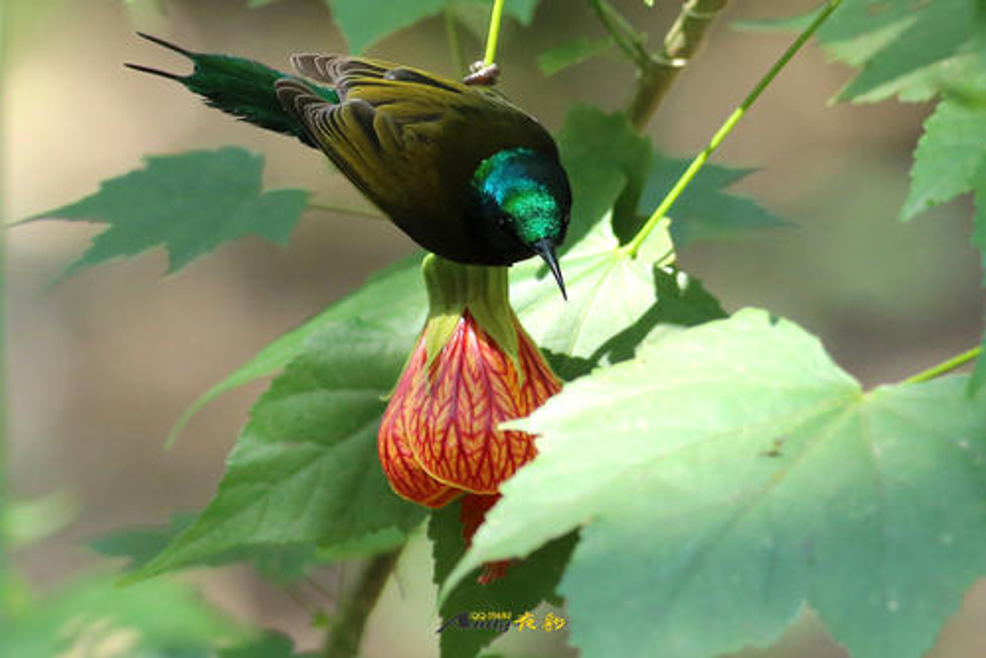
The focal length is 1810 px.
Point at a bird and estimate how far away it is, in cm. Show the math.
Location: (408, 147)
Endpoints: (139, 32), (566, 218)
Apparent size = √((566 − 139)² + (218 − 32)²) = 466 px
Actual size ≈ 8.3 cm
Distance = focal length × actual size ÷ apparent size = 1810 × 8.3 ÷ 466 = 32.2 cm
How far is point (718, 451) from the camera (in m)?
0.305
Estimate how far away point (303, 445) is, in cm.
35.4
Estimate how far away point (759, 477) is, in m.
0.301
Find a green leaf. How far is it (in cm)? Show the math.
Location: (309, 453)
Endpoints: (133, 579), (417, 325)
Apparent size = √((417 − 133)² + (579 − 325)²) = 381 px
Actual size ≈ 7.5 cm
Distance = focal length × actual size ÷ apparent size = 1810 × 7.5 ÷ 381 = 35.6 cm
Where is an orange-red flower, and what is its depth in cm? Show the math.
Location: (465, 396)
Endpoints: (481, 269), (485, 577)
Apparent size = √((485 − 481)² + (577 − 269)²) = 308 px
Actual size ≈ 5.4 cm
Distance = focal length × actual size ÷ apparent size = 1810 × 5.4 ÷ 308 = 31.7 cm
